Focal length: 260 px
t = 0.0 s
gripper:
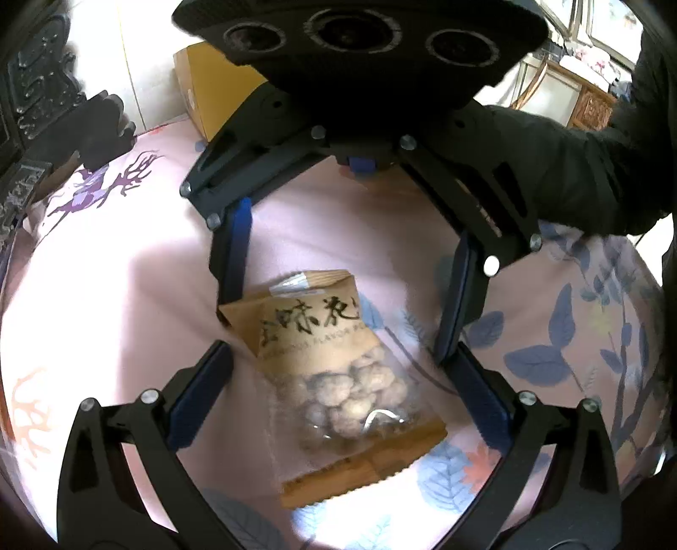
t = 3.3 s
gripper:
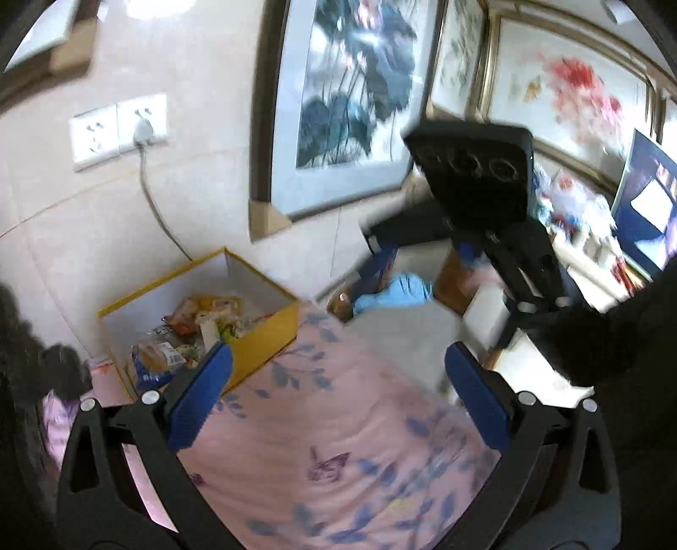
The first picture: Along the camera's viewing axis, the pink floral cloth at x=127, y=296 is 13 centimetres out.
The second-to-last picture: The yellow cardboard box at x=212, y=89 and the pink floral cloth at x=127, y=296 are 19 centimetres apart.
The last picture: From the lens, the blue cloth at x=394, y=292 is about 102 centimetres away.
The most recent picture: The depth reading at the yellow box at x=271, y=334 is 41 centimetres.
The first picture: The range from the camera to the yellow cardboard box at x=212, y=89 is 17 centimetres.
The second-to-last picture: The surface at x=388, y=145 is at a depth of 10 centimetres.
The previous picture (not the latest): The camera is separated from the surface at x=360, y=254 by 16 centimetres.
